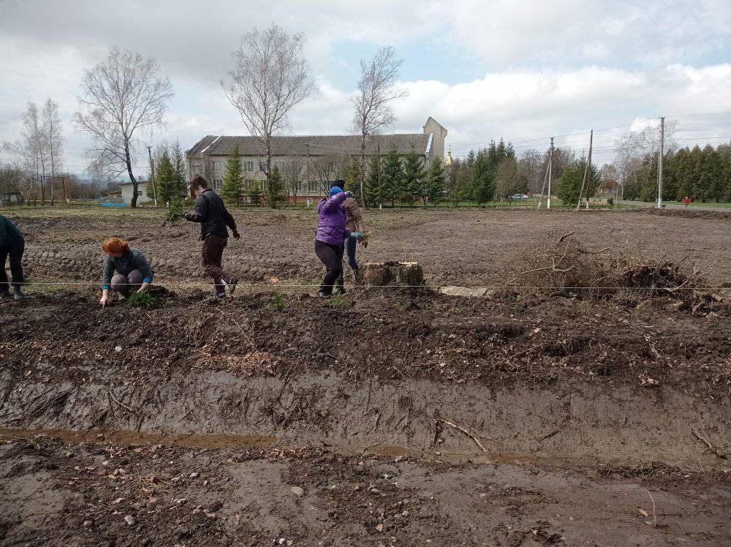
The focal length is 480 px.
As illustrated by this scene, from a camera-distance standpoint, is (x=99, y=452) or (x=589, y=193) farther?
(x=589, y=193)

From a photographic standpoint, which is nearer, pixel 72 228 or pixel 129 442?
pixel 129 442

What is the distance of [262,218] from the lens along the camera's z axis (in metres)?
25.2

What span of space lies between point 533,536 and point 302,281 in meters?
7.07

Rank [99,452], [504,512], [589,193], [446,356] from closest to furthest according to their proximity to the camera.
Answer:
1. [504,512]
2. [99,452]
3. [446,356]
4. [589,193]

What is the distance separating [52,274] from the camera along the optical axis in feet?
35.8

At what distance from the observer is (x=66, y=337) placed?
5.62 metres

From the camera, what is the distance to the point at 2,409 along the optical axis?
5.04 m

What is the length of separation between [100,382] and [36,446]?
103 cm

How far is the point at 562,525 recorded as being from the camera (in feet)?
9.83

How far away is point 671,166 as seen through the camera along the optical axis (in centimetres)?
5116

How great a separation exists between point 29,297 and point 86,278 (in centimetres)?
387

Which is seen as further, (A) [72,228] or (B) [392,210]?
(B) [392,210]

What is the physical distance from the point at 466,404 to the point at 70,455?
3517mm

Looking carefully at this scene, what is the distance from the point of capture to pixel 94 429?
4793 millimetres

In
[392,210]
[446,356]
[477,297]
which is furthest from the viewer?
[392,210]

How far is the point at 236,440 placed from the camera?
15.0ft

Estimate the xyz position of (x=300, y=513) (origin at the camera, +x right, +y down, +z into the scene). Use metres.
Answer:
(-0.43, 1.57, 3.15)

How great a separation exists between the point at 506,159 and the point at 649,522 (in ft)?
180

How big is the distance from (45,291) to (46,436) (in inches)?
163

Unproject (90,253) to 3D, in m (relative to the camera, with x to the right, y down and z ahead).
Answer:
(-7.08, -0.52, 12.36)

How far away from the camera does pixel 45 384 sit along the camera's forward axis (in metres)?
5.18

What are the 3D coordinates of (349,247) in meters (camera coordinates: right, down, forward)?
(-0.28, -0.44, 8.08)
